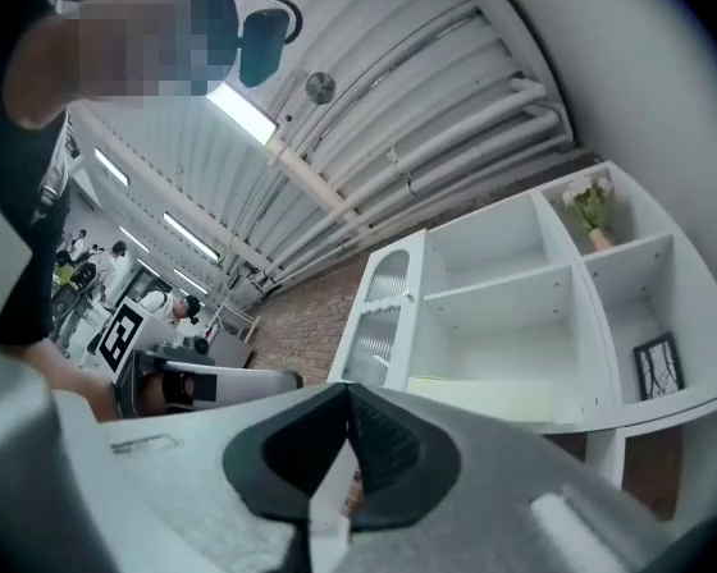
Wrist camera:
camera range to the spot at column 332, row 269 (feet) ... 7.0
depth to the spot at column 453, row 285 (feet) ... 2.6
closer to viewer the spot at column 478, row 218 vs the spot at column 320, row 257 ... spot at column 478, row 218
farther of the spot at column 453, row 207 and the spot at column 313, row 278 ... spot at column 313, row 278
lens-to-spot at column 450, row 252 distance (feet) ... 2.5
